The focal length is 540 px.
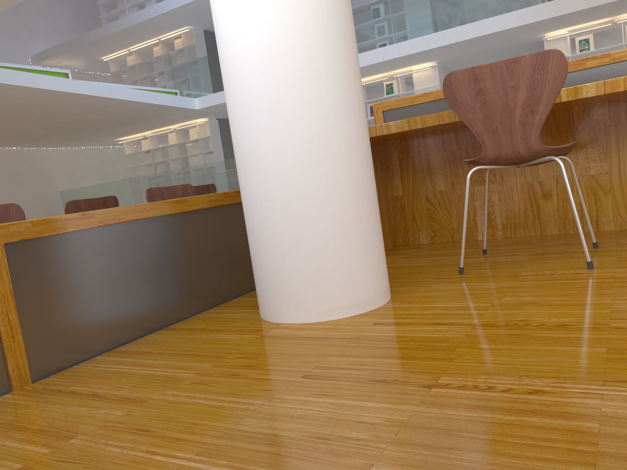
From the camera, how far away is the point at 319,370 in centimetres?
116

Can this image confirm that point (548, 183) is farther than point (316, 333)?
Yes

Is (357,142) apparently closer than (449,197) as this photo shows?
Yes

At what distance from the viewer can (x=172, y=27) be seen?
466 inches

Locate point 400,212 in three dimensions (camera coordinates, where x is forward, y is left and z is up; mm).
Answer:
(2834, -455, 117)

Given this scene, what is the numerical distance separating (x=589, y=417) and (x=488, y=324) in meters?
0.52

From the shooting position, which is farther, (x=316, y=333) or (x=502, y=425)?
(x=316, y=333)

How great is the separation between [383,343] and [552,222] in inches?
60.8

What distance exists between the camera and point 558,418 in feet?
2.66

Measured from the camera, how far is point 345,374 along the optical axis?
1116mm

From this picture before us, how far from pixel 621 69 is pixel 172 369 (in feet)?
7.11

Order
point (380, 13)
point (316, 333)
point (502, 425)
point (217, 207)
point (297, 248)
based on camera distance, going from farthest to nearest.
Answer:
point (380, 13) > point (217, 207) > point (297, 248) > point (316, 333) > point (502, 425)

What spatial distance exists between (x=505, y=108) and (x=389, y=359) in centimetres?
102

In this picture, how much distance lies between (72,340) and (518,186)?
199 cm

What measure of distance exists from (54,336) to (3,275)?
0.22 meters

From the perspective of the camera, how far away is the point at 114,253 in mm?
1637

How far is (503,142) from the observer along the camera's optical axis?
1.81 metres

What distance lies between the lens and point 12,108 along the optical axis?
9205mm

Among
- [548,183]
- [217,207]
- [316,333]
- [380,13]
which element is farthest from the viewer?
[380,13]

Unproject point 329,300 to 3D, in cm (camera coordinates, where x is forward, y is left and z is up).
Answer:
(156, -4, -19)

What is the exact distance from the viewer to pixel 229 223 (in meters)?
2.11

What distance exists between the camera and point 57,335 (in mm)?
1458

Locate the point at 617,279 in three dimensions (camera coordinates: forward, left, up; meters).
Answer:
(1.54, -0.86, -0.13)
